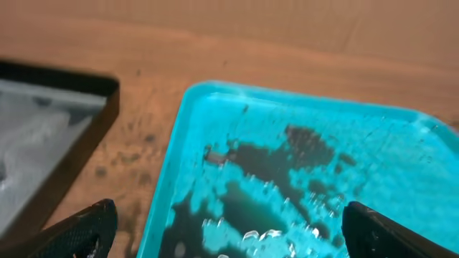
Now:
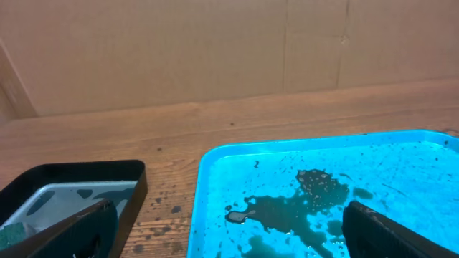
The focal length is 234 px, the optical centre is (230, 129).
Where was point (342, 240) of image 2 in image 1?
[321, 200]
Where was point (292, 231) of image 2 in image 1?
[272, 181]
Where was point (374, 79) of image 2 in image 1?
[380, 51]
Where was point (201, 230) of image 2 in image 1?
[176, 164]
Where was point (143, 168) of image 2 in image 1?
[117, 88]
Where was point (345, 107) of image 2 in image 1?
[345, 72]
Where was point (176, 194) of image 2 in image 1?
[151, 123]
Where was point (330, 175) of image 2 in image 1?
[319, 135]
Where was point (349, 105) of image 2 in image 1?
[349, 72]
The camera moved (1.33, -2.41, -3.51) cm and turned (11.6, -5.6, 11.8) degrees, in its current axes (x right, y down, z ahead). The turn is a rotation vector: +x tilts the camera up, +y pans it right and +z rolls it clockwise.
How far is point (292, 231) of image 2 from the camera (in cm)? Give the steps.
Match in image 1: (272, 181)
Lens distortion: small
Without the rotation = (272, 181) rotated by (-11.6, 5.6, -11.8) degrees = (316, 222)
Parallax in x = 316 - 292 = 24 px
Pixels from centre = 316 - 230 = 86 px
Depth = (focal length * move right - pixels from centre * move ahead) / parallax = (234 * 1.33 - 86 * (-3.51)) / 24 = (311.22 - (-301.86)) / 24 = 613.08 / 24 = 25.5 cm
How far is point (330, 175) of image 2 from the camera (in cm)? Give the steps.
Match in image 1: (319, 135)
Lens distortion: small
Without the rotation = (319, 135) rotated by (-11.6, 5.6, -11.8) degrees = (352, 162)
Parallax in x = 352 - 330 = 22 px
Pixels from centre = 352 - 230 = 122 px
Depth = (focal length * move right - pixels from centre * move ahead) / parallax = (234 * 1.33 - 122 * (-3.51)) / 22 = (311.22 - (-428.22)) / 22 = 739.44 / 22 = 33.6 cm
